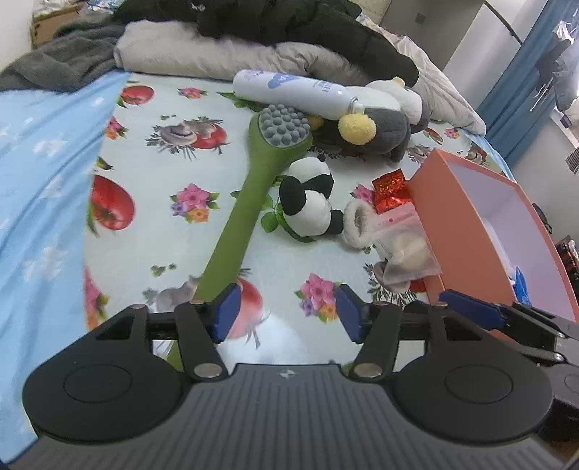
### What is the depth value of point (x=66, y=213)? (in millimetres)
234 millimetres or so.

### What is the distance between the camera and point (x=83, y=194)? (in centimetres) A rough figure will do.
It's 26 centimetres away.

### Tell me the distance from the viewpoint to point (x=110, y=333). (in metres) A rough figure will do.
The depth is 0.07 metres.

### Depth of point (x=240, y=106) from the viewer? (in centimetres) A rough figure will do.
Depth: 45 centimetres.

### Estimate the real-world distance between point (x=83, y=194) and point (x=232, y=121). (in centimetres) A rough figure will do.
Roughly 26 centimetres in a straight line.

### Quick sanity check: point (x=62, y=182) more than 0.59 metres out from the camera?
No

